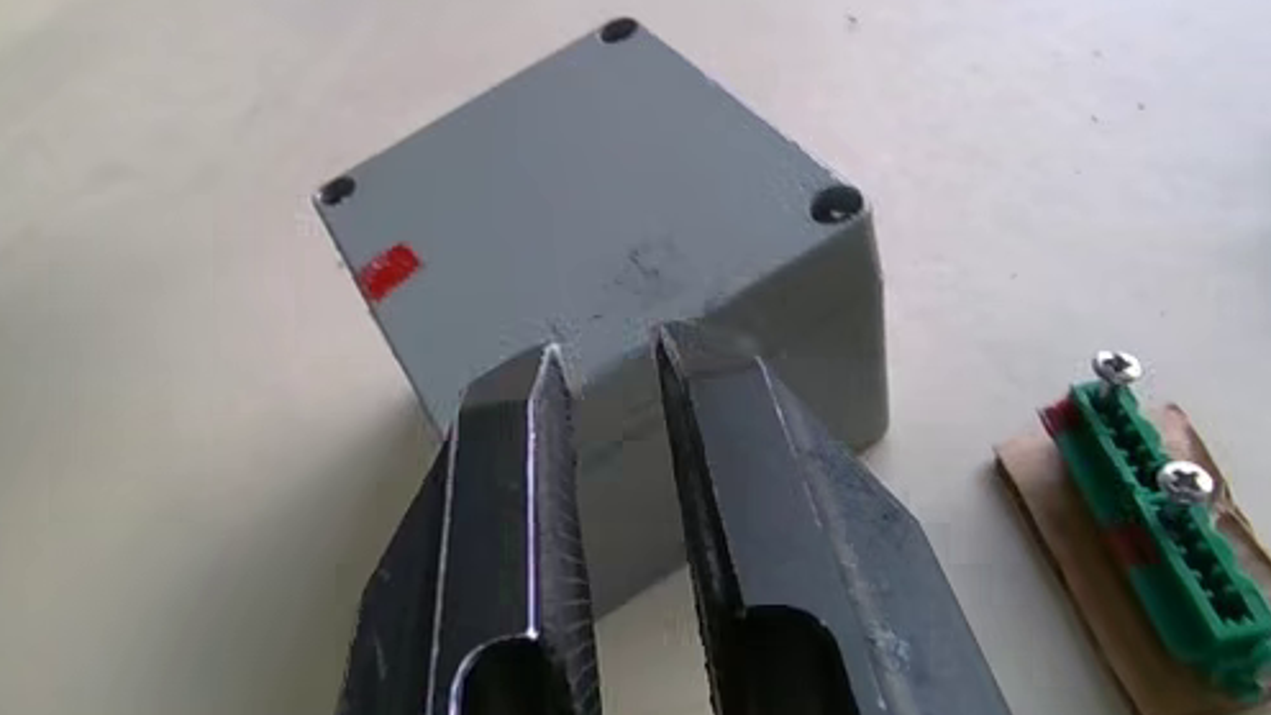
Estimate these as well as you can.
Could you tell me how long the green screw block located at (1210, 613) is in the real world, in cm? No need to be exact. Number only.
5

